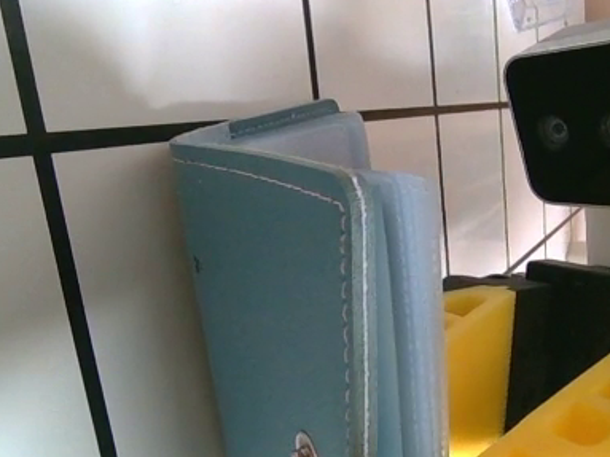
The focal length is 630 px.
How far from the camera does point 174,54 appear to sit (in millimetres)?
153

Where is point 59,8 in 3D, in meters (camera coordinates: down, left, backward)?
(-0.042, 0.047, -0.129)

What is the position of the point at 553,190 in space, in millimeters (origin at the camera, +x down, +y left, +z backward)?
(-10, -67, -168)

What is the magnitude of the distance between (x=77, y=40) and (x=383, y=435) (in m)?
0.10

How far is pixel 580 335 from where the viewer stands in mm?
169

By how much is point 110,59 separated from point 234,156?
4.0cm

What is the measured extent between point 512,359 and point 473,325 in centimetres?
2.2

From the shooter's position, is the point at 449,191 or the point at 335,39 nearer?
the point at 335,39

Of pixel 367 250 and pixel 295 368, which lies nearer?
pixel 367 250

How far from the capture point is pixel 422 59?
275 millimetres

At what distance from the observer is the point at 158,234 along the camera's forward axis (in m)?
0.15

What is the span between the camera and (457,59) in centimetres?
31.1

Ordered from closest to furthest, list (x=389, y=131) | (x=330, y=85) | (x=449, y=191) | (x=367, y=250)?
(x=367, y=250)
(x=330, y=85)
(x=389, y=131)
(x=449, y=191)

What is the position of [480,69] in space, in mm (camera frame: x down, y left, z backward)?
(-85, -94, -339)

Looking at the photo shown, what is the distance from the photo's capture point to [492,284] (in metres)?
0.18

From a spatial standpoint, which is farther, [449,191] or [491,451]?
[449,191]

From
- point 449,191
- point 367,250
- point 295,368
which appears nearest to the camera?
point 367,250

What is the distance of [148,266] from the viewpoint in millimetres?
144

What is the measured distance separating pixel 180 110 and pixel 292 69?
5.1 centimetres

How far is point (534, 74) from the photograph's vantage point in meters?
0.16

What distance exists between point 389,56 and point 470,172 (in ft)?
0.33

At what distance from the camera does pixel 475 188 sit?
33.1 centimetres

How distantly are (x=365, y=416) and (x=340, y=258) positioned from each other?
24mm
